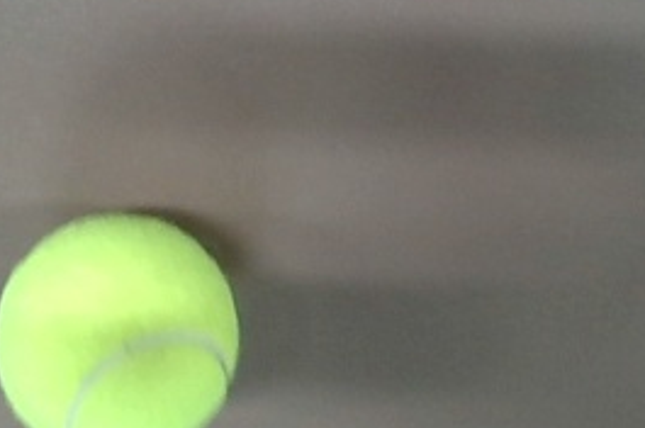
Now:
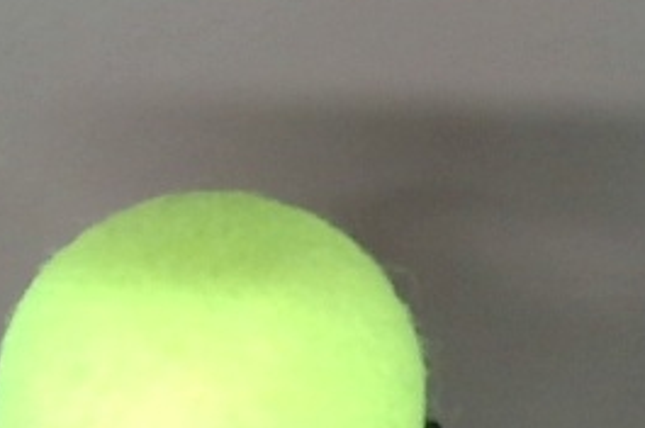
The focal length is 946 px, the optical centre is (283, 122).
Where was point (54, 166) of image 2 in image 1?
[130, 22]
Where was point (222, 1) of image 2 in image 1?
out of view
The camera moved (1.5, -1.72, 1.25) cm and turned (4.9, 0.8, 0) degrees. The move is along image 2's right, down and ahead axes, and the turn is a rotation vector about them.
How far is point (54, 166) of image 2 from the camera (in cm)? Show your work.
Same point in image 1: (130, 22)
Lens distortion: small
Corrected for the turn = (130, 22) rotated by (-4.9, -0.8, 0) degrees = (117, 103)
Disparity in x = 117 − 54 = 63 px
Pixels from centre = 117 − 283 = -166 px
Depth = (focal length × move right − pixels from centre × move ahead) / disparity = (946 × 1.5 − (-166) × 1.25) / 63 = (1419 − (-207.5)) / 63 = 1626.5 / 63 = 25.8 cm
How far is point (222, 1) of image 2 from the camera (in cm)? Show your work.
Same point in image 1: out of view, so can't triangulate
Depth ≈ 24.4 cm
